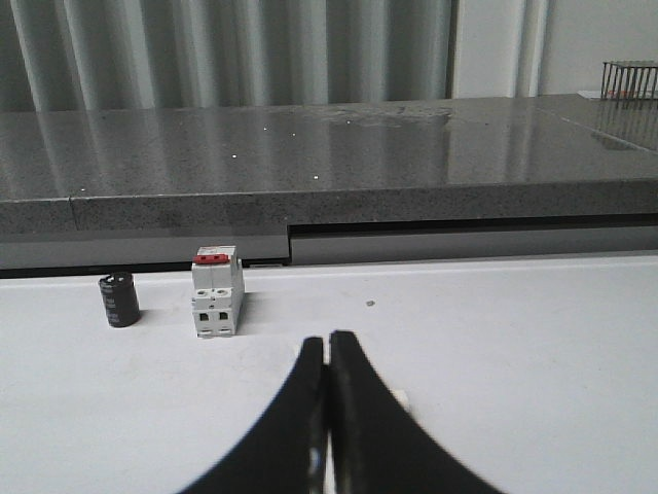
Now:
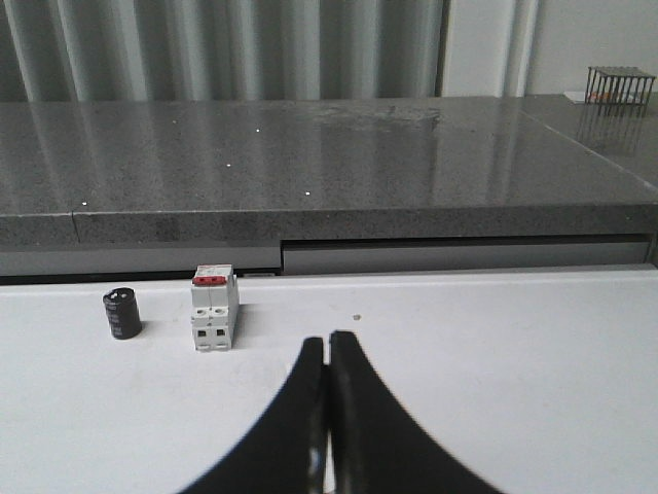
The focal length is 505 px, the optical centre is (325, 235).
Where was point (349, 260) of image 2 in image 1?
[360, 248]
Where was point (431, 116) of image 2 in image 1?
[442, 114]
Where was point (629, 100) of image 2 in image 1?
[647, 95]
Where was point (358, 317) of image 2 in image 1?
[371, 303]
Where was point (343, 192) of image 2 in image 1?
[354, 176]
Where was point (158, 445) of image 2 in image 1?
[153, 429]
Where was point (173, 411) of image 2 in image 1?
[170, 395]
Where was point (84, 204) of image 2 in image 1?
[83, 190]
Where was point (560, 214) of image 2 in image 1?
[586, 192]
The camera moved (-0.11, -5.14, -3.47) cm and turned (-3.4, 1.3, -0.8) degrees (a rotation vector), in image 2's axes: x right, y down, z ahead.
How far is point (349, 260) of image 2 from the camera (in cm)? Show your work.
In image 1: (360, 248)
Lens distortion: small
Corrected for the turn = (360, 248) rotated by (3.4, -1.3, 0.8) degrees = (349, 218)
Shift in y = 218 - 260 = -42 px
Pixels from centre = 218 - 235 = -17 px
Depth = (focal length * move down - pixels from centre * move ahead) / shift = (505 * (-5.14) - (-17) * (-3.47)) / (-42) = (-2595.7 - 58.99) / (-42) = -2654.69 / (-42) = 63.2 cm
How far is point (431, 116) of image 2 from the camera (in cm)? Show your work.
In image 1: (442, 114)
Lens distortion: small
Corrected for the turn = (442, 114) rotated by (3.4, -1.3, 0.8) degrees = (434, 84)
Shift in y = 84 - 116 = -32 px
Pixels from centre = 84 - 235 = -151 px
Depth = (focal length * move down - pixels from centre * move ahead) / shift = (505 * (-5.14) - (-151) * (-3.47)) / (-32) = (-2595.7 - 523.97) / (-32) = -3119.67 / (-32) = 97.5 cm
